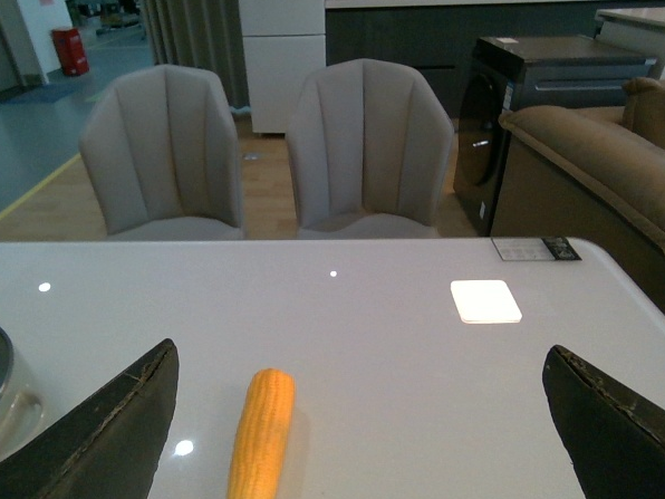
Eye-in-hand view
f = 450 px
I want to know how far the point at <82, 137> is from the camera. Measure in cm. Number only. 119.9
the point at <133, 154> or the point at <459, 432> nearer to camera point at <459, 432>
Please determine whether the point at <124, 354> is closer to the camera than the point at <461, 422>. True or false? False.
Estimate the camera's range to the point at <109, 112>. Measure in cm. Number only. 119.8
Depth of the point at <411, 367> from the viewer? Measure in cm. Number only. 56.5
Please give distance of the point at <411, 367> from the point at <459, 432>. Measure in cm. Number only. 10.5
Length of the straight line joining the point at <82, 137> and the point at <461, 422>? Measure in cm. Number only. 119.7
